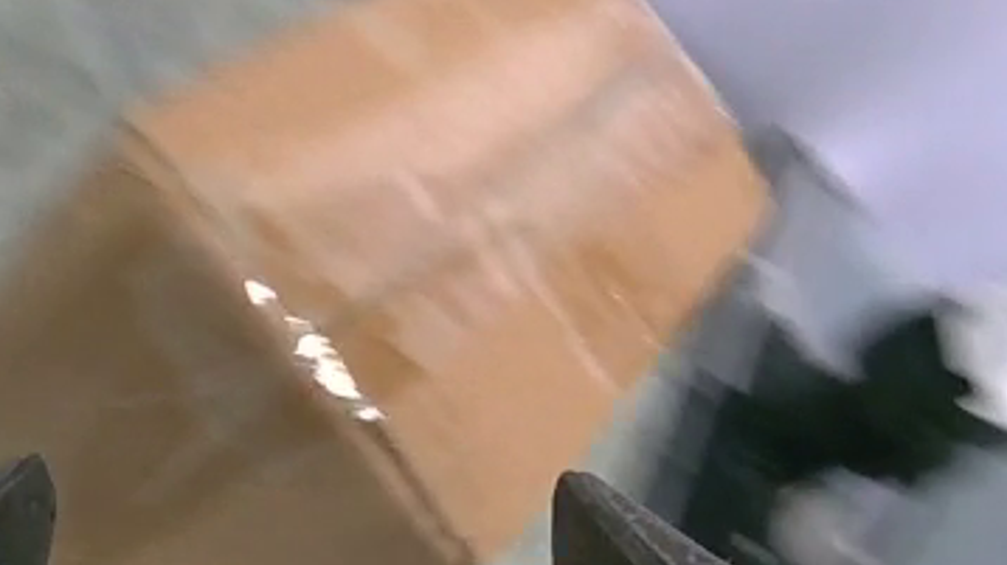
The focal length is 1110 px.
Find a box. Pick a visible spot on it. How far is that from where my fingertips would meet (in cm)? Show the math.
Where the fingertips would meet: at (295, 492), depth ≈ 14.9 cm
Box: at (364, 276), depth ≈ 20.0 cm
Ahead = object depth - fingertip depth = 20.0 - 14.9 = 5.1 cm
Right of the fingertips ≈ 1.0 cm
Down from the fingertips ≈ -3.3 cm
Distance = √(ahead² + right² + down²) = √(5.1² + 1.0² + (-3.3)²) = 6.2 cm
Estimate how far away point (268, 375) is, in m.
0.193
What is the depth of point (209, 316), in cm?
19.5
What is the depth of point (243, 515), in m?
0.227
